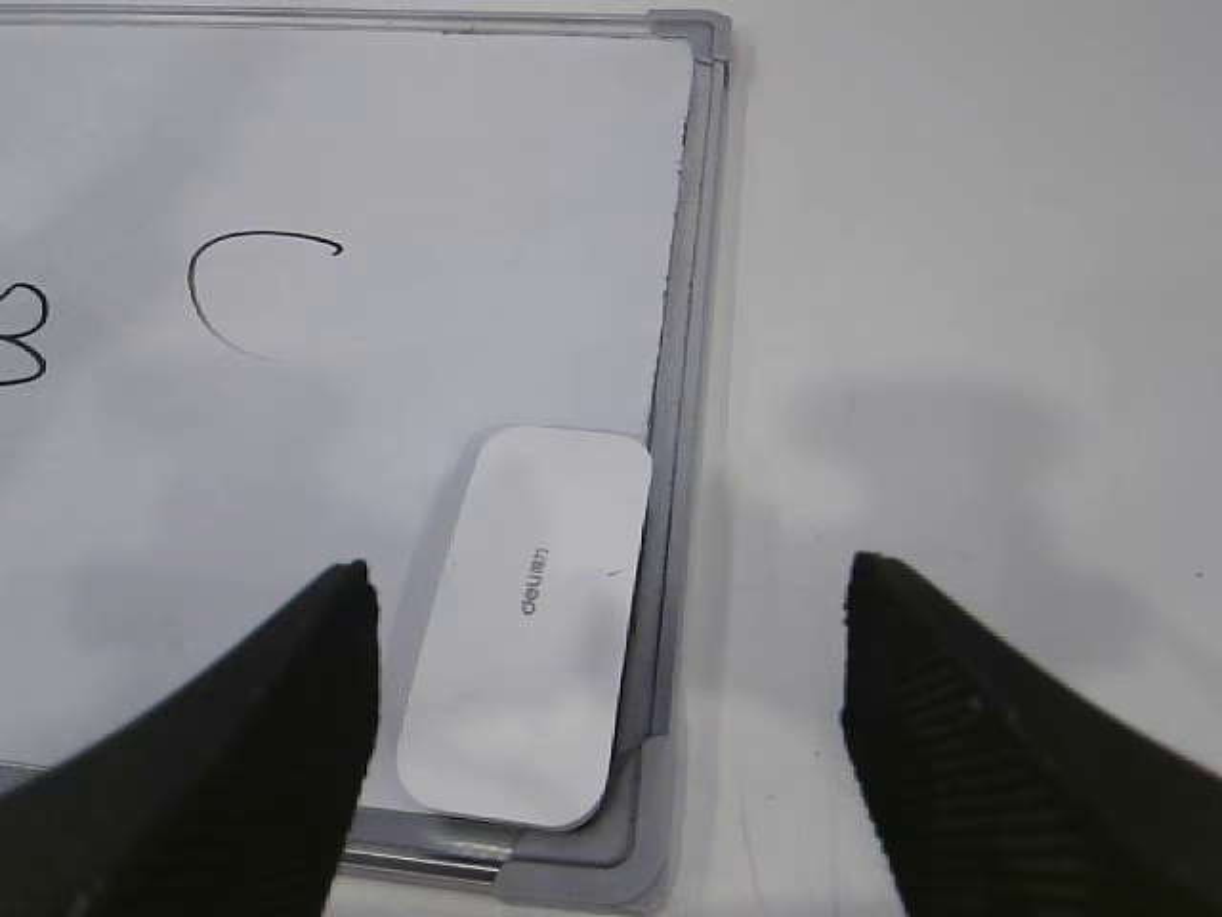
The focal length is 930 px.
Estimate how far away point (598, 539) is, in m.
0.30
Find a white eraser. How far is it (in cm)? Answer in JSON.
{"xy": [527, 623], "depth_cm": 28.6}
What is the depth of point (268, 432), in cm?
37.4
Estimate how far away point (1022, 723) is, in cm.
8.0
